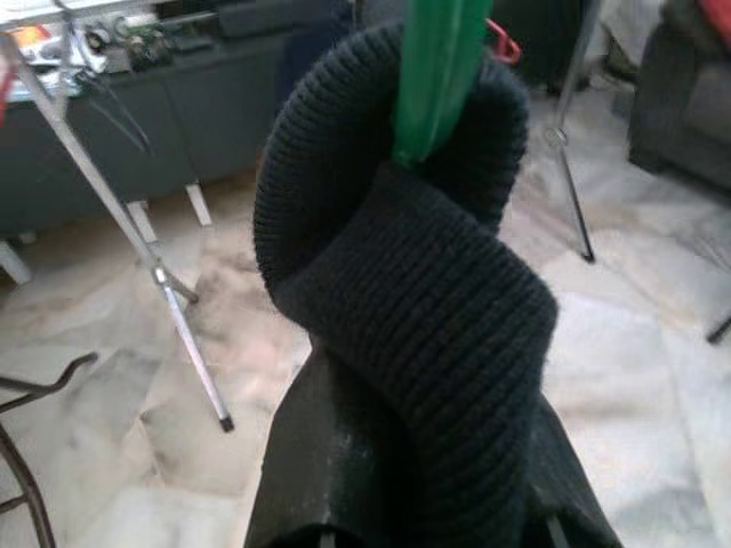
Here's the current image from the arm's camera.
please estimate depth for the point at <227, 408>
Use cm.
About 96.4 centimeters
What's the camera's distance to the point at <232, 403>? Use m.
About 0.973 meters
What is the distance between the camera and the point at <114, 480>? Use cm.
About 87.3 centimeters
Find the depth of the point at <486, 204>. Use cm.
About 7.0 centimeters
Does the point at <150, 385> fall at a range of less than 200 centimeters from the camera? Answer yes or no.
Yes
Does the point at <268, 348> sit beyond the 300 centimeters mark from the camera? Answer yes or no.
No
